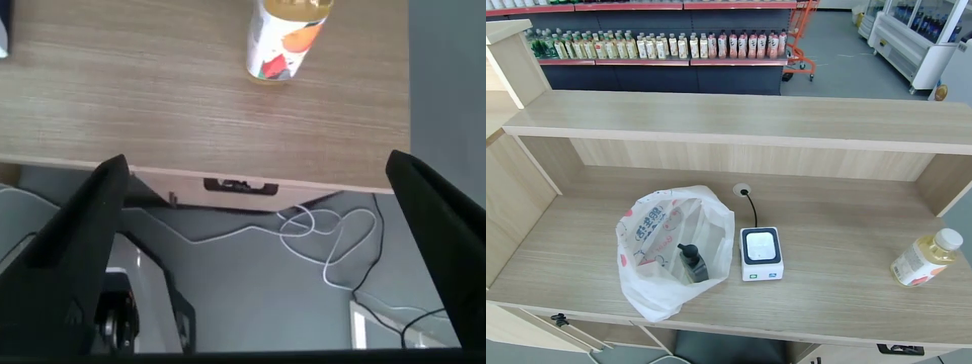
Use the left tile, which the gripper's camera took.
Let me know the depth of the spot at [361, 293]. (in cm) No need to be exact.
113cm.
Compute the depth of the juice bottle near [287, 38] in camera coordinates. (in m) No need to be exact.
0.30m.
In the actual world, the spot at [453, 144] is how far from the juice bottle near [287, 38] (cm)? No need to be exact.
123cm.
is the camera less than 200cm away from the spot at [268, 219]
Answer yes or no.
Yes.
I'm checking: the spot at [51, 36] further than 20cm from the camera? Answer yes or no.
Yes.
